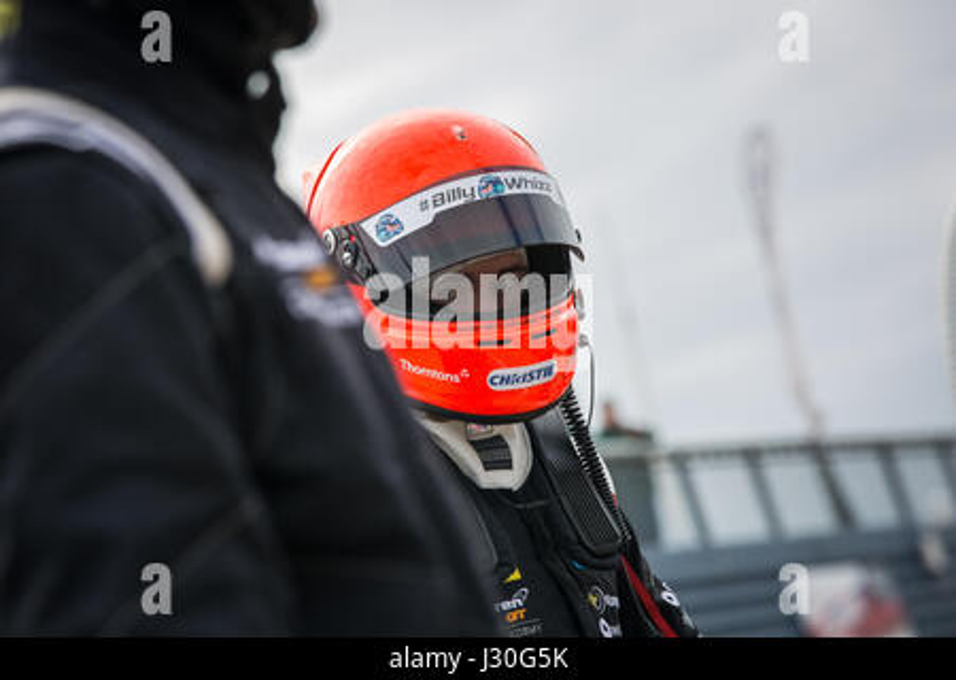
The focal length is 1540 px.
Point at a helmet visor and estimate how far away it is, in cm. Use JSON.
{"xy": [466, 224], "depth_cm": 132.1}
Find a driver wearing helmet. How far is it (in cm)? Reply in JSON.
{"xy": [489, 358], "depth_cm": 132.6}
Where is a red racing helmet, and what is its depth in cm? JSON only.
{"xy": [445, 228], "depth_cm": 132.0}
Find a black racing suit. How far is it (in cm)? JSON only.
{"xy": [568, 555], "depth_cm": 119.9}
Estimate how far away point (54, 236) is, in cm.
69.1
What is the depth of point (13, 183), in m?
0.695
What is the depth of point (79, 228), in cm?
69.3
